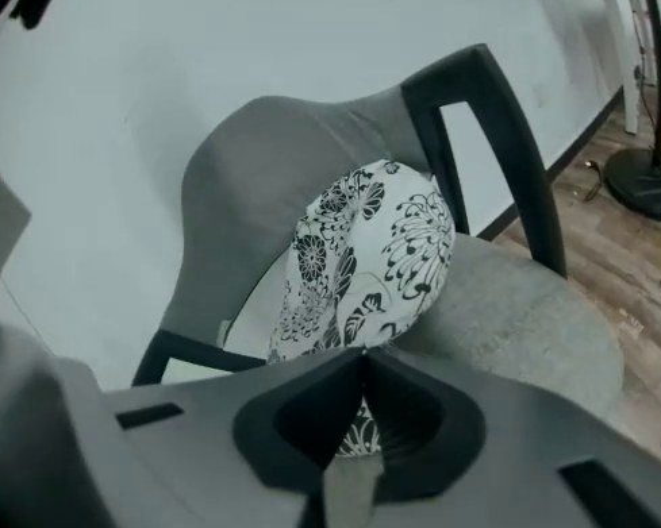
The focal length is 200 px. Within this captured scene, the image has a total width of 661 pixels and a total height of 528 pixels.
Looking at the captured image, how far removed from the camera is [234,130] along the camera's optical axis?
337 millimetres

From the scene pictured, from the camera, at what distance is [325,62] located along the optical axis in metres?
0.296

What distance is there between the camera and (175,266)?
48.3cm

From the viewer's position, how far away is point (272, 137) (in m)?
0.340

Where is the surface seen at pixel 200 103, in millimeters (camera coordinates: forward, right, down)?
(313, -274, -314)

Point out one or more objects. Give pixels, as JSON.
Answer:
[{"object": "seat", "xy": [519, 316]}, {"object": "cushion", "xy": [364, 261]}]

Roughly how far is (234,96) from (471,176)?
642 millimetres

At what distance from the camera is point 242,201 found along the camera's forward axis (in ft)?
1.249

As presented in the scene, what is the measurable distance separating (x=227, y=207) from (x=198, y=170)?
10.2cm

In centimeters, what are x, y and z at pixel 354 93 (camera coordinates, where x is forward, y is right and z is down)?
(33.2, 3.9, -34.4)

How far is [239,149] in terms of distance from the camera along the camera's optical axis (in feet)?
1.142

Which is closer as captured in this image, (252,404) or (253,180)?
(252,404)

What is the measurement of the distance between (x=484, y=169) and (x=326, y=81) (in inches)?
20.40

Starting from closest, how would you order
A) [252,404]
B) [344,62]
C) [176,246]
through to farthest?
[252,404], [344,62], [176,246]

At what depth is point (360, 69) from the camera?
0.305 meters

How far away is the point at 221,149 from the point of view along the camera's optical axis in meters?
0.347

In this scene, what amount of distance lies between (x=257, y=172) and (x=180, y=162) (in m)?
0.191

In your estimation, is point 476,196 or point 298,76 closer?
point 298,76
